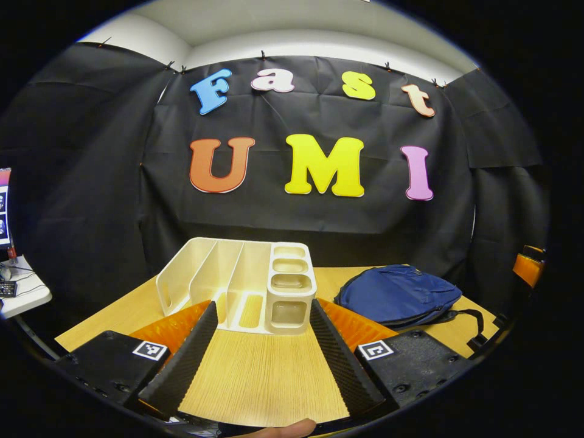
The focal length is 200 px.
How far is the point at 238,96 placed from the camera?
75.3 cm

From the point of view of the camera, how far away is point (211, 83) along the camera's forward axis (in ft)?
2.379

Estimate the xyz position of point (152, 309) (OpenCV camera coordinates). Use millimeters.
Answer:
(-366, 283, 363)

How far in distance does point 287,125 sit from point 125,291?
1.193 m

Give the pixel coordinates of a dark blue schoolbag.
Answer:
(398, 294)

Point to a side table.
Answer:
(24, 292)

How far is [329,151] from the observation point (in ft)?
2.605

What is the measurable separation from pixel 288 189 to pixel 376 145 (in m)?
0.495

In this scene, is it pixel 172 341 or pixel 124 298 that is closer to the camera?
pixel 172 341

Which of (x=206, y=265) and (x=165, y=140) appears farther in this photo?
(x=165, y=140)

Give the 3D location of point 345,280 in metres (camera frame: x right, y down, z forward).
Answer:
(0.213, 0.267, 0.688)

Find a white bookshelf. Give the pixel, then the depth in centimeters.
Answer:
(221, 274), 52.8 centimeters

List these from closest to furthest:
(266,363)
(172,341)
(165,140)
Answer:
(172,341) < (266,363) < (165,140)

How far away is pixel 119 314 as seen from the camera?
0.283m

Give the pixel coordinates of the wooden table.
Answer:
[264, 377]

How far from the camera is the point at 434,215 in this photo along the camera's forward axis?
30.93 inches

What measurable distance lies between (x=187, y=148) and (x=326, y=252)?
841mm

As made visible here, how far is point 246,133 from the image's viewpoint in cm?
78.1

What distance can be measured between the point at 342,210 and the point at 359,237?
159 mm

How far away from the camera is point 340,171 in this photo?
0.803m

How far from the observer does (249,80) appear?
29.17 inches
